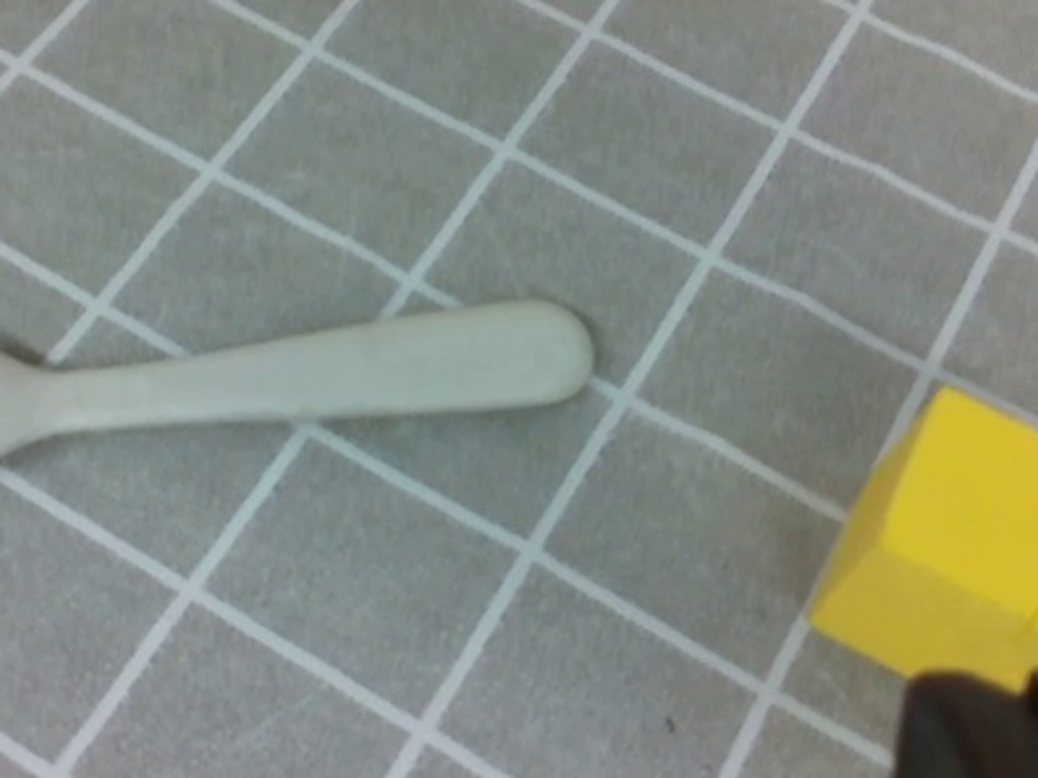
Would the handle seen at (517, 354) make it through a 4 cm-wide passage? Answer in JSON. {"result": true}
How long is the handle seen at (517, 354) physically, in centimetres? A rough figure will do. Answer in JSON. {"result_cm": 10}
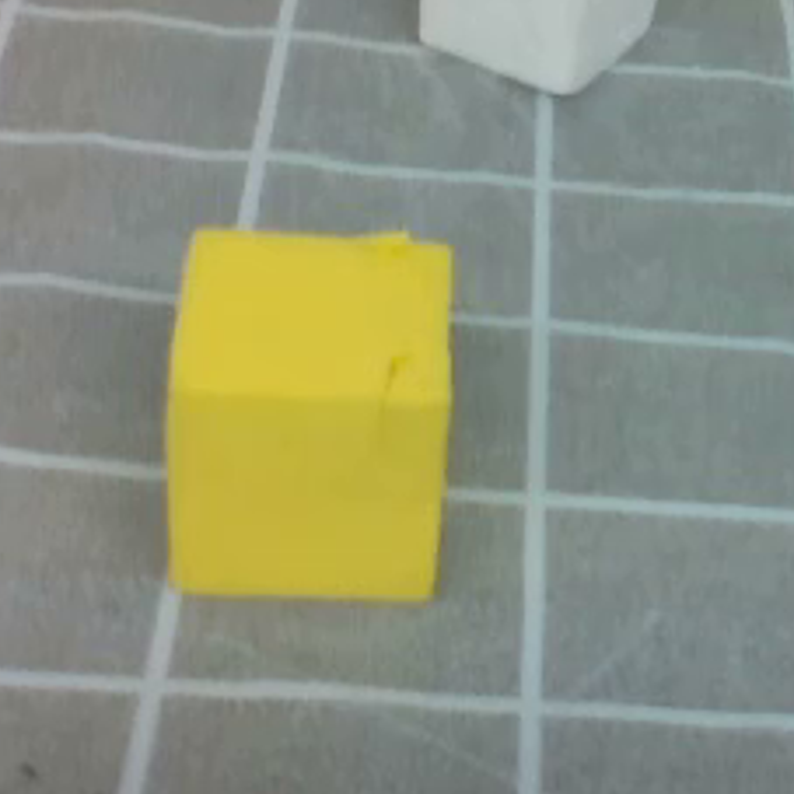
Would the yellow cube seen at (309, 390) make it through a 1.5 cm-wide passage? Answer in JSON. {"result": false}
